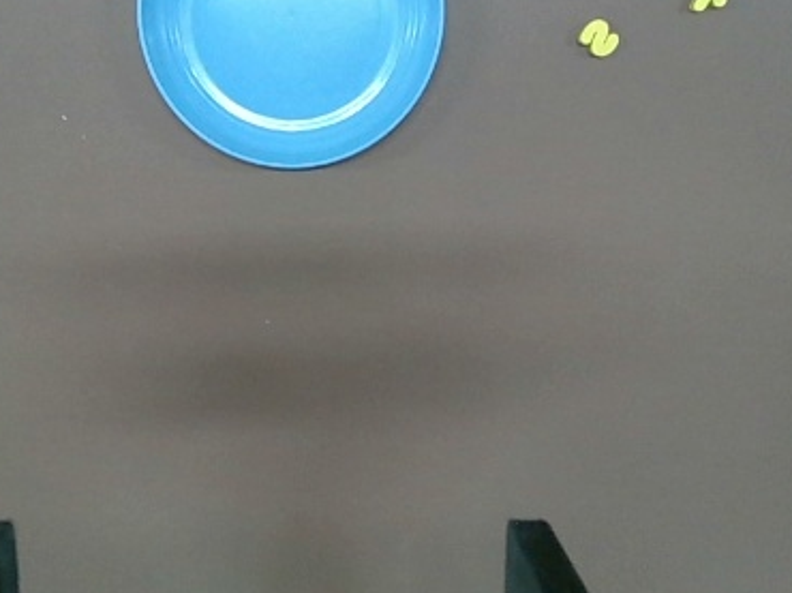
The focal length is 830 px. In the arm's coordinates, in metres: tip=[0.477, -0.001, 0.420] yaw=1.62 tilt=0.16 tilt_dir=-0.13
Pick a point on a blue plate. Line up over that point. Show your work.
Blue plate: pixel (290, 11)
Spot straight below the gripper: (318, 164)
Offset right in the picture: about -0.017 m
Offset up in the picture: about 0.103 m
Picture right, in the arm's axes = (cos(yaw), sin(yaw)) = (cos(1.62), sin(1.62)) = (-0.049, 0.999)
Picture up, in the arm's axes = (-sin(yaw), cos(yaw)) = (-0.999, -0.049)
Move = offset right * picture right + offset up * picture up = -0.017 * (-0.049, 0.999) + 0.103 * (-0.999, -0.049) = (-0.102, -0.022) m
Goal = tip + move = (0.477, -0.001) + (-0.102, -0.022) = (0.375, -0.023) m
Length of the move = sqrt((-0.102)^2 + (-0.022)^2) = 0.104 m
Lined up already (within 0.02 m)? 0.104 >= 0.02, so no
